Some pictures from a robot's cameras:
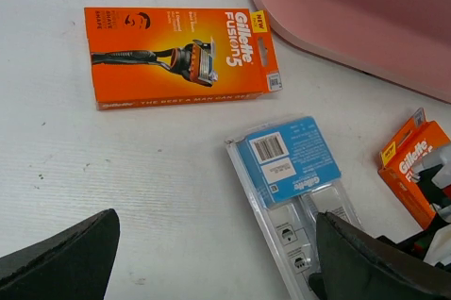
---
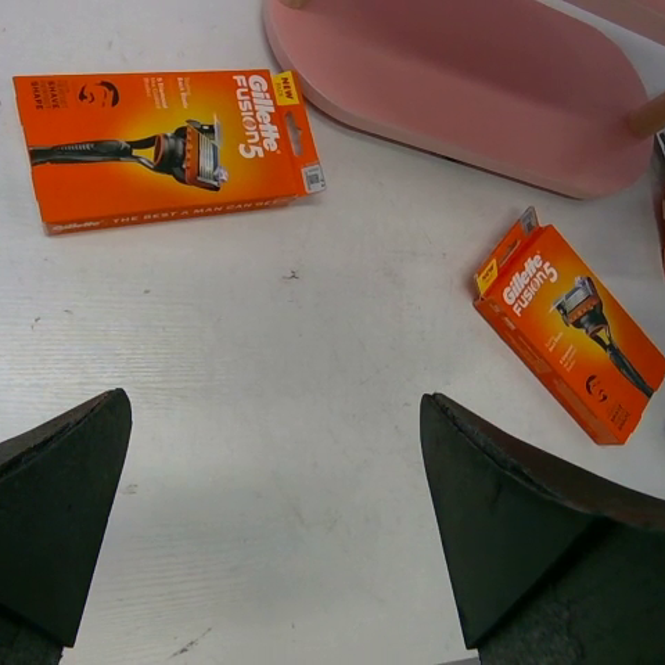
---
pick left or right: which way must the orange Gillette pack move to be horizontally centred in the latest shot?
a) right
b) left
b) left
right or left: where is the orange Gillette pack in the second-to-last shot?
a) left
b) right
a) left
